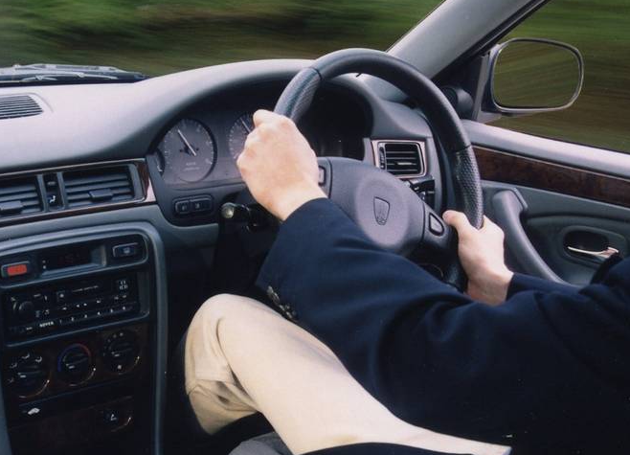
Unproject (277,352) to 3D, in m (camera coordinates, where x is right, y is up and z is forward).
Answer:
(-0.07, -0.25, 2.02)

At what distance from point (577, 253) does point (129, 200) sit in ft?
4.35

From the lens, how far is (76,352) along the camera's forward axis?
93.5 inches

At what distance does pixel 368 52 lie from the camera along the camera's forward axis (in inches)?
86.8

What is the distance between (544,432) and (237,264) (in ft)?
4.45

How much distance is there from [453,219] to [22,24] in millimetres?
3961

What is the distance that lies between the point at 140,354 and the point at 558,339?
1.49 m

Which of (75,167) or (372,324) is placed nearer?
(372,324)

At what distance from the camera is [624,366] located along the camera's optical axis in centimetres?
114

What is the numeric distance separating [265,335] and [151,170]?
0.60 meters

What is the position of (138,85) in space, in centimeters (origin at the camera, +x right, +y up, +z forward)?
(-43, 35, 251)

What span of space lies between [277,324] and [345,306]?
780 mm

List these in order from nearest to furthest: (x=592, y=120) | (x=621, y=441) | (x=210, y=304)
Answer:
1. (x=621, y=441)
2. (x=210, y=304)
3. (x=592, y=120)

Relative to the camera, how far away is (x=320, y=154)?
106 inches

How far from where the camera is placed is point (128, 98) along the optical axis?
96.2 inches

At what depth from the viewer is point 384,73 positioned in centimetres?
224

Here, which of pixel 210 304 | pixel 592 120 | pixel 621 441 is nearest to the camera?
pixel 621 441

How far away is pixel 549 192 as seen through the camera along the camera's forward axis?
3.00 meters

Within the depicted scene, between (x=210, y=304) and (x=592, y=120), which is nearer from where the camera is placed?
(x=210, y=304)

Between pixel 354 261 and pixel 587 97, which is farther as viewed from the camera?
pixel 587 97

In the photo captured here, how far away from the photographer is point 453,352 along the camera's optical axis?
1250mm

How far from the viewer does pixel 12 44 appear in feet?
17.5

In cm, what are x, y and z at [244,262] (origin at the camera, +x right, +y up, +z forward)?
(-17, -9, 246)
